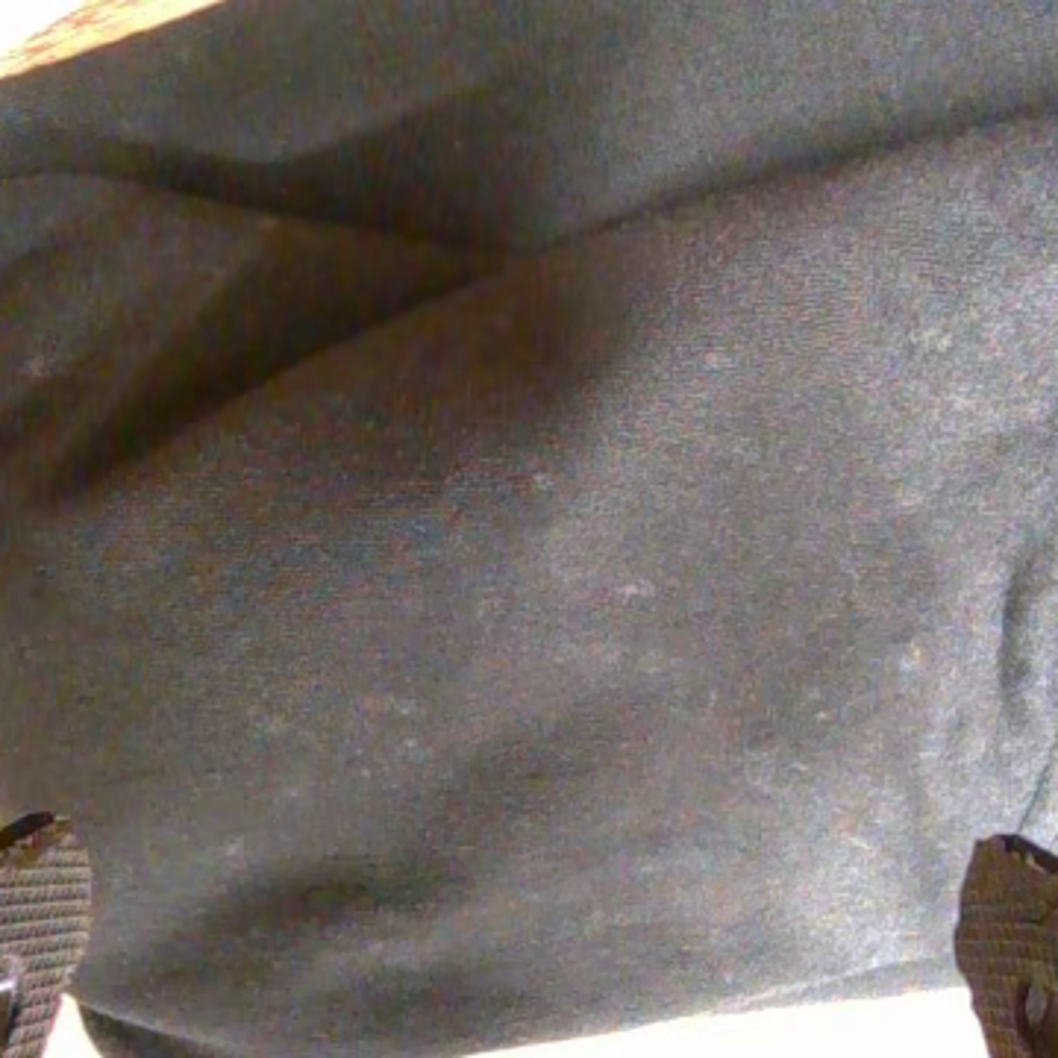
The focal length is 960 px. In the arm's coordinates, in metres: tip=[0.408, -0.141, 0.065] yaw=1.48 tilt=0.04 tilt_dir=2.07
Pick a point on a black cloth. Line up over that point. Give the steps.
Black cloth: at (339, 324)
Going straight down, the gripper lands at: (510, 560)
Error right in the image ≈ -0.025 m
Error up in the image ≈ 0.040 m
Image right, in the arm's axes = (cos(yaw), sin(yaw)) = (cos(1.48), sin(1.48)) = (0.091, 0.996)
Image up, in the arm's axes = (-sin(yaw), cos(yaw)) = (-0.996, 0.091)
Move = error right · image right + error up · image up = -0.025 · (0.091, 0.996) + 0.040 · (-0.996, 0.091) = (-0.042, -0.021) m
Target = tip + move = (0.408, -0.141) + (-0.042, -0.021) = (0.366, -0.162) m
Distance to move = √((-0.042)² + (-0.021)²) = 0.047 m
Lined up before the move (within 0.02 m)? 0.047 ≥ 0.02, so no
